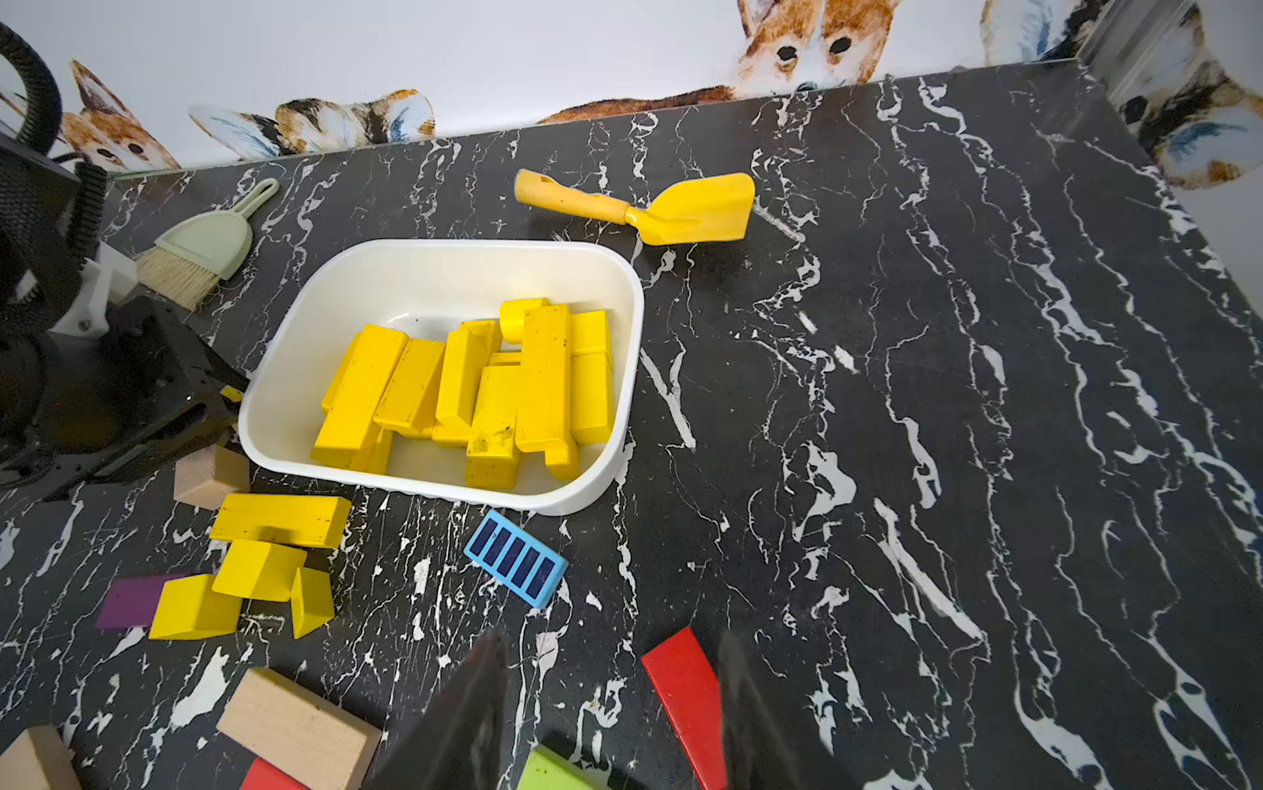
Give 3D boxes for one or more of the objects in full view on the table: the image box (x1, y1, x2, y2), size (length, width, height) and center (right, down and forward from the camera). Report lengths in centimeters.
- yellow toy shovel: [514, 169, 755, 246]; [19.3, 5.2, 3.0]; [-0.2, -14.0, 36.7] cm

